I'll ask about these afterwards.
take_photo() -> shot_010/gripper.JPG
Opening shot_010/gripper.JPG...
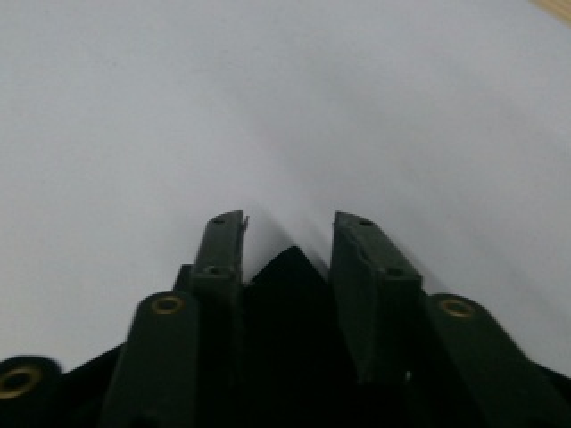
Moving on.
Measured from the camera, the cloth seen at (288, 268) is 0.096 m away.
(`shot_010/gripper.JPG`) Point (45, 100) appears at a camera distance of 0.139 m.
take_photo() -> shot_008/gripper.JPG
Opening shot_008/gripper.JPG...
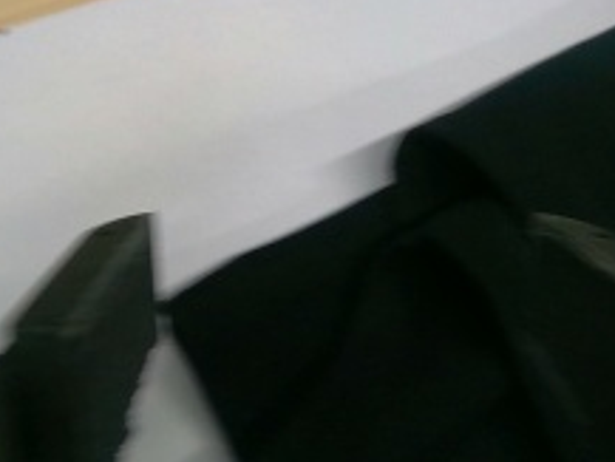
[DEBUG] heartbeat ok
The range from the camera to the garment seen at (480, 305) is 0.187 m.
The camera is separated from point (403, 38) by 0.260 m.
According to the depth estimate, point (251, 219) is 0.205 m from the camera.
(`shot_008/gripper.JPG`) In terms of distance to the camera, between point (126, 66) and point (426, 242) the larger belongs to point (126, 66).
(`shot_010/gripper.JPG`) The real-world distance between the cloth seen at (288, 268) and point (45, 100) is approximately 0.116 m.
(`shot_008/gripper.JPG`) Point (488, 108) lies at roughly 0.208 m from the camera.
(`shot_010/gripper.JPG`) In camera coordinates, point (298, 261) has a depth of 0.097 m.
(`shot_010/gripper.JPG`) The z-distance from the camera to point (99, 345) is 0.106 m.
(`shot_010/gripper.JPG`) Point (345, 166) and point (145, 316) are 0.085 m apart.
